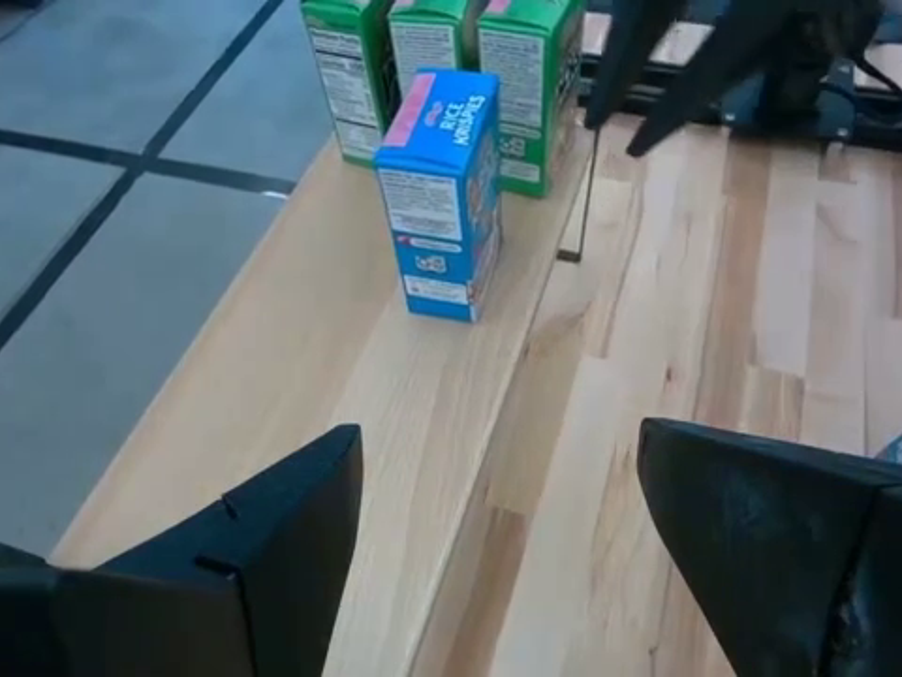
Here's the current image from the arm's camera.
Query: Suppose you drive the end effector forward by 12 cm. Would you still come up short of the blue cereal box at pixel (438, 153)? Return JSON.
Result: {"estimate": true}
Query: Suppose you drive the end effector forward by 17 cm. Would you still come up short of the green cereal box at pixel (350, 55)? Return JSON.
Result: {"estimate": true}
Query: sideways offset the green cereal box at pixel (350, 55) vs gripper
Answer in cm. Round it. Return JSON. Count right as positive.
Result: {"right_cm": -7}
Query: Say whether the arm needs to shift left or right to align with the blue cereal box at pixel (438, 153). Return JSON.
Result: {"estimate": "left"}
